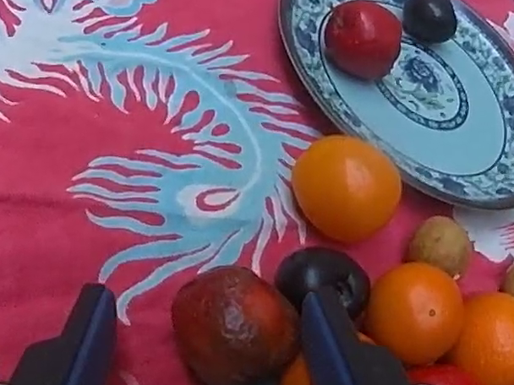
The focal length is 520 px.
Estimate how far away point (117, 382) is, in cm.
12.4
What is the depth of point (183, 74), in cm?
18.7
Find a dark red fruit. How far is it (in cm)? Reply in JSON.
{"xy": [233, 338], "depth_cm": 11.4}
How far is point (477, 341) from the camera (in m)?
0.132
